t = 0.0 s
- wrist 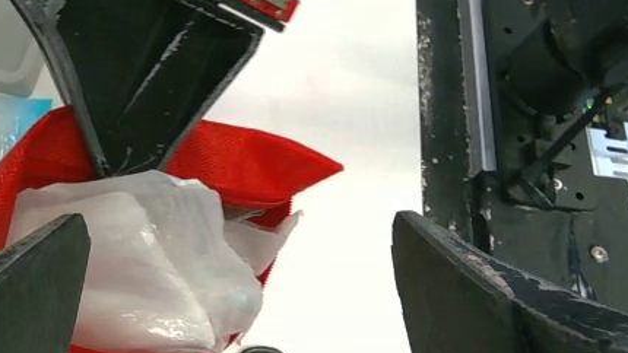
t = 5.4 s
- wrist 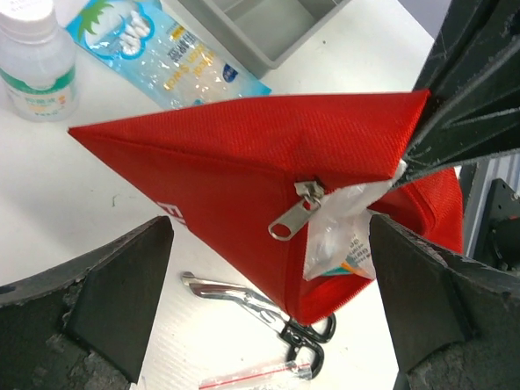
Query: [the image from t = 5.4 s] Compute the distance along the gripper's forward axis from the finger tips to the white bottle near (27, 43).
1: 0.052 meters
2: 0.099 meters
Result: 2: 0.099 meters
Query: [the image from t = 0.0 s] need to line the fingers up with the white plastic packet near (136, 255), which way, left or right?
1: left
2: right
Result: 1: left
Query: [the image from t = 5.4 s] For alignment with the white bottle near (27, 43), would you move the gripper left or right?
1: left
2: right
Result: 1: left
